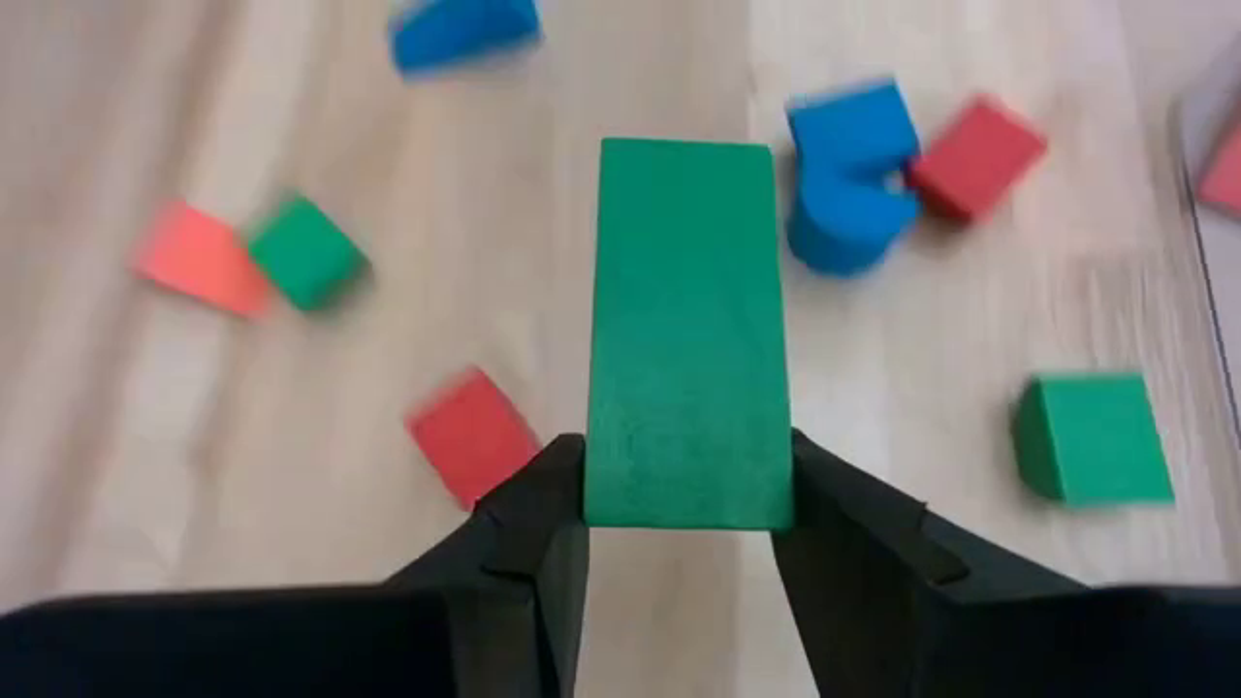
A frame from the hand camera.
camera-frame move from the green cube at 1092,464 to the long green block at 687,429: 12.2 centimetres left, 2.0 centimetres up and 8.3 centimetres back
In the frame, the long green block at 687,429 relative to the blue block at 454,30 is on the right.
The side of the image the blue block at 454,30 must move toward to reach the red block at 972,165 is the right.
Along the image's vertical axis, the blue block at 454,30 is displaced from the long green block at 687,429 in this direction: up.
